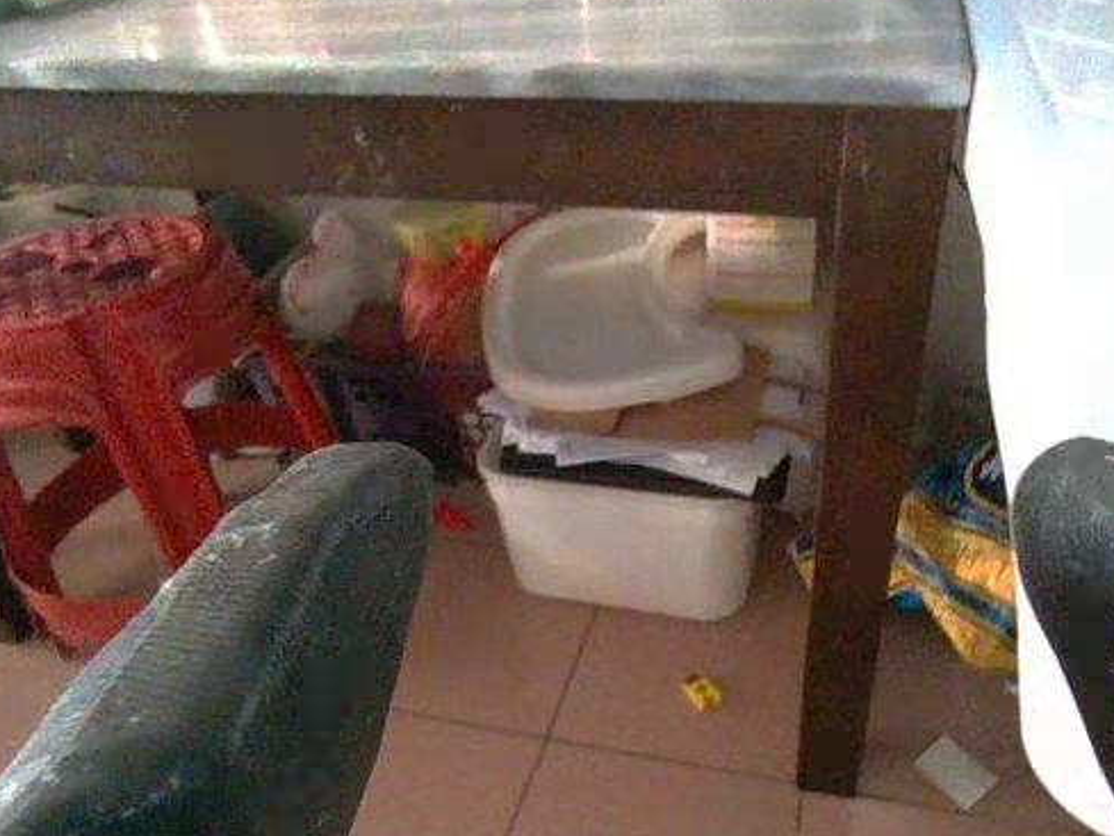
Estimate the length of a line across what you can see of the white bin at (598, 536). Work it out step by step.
Physical size ≈ 29.8 cm
Edges: (498, 511), (750, 575)
Apparent size = √((750 − 498)² + (575 − 511)²) = 260 px
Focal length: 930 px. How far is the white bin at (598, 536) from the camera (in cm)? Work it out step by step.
Depth = focal length × physical size / apparent size = 930 × 29.8 / 260 = 106.6 cm
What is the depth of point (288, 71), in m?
0.563
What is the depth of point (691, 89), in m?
0.520
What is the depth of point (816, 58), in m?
0.520
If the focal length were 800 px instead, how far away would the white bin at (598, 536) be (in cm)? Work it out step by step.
Depth = focal length × physical size / apparent size = 800 × 29.8 / 260 = 91.7 cm
